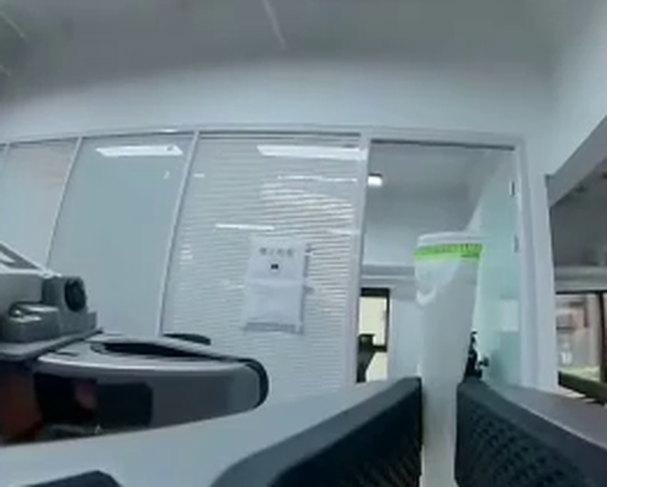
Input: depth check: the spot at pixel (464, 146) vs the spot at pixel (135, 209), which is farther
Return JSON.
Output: {"estimate": "spot at pixel (135, 209)"}
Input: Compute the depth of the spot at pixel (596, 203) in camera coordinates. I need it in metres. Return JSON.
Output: {"estimate_m": 3.60}
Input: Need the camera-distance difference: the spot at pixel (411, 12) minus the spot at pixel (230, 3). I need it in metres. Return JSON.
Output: {"estimate_m": -0.46}
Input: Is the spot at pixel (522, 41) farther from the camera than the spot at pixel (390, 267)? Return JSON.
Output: {"estimate": false}
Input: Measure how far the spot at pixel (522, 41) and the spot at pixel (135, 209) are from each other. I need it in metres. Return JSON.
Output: {"estimate_m": 2.80}
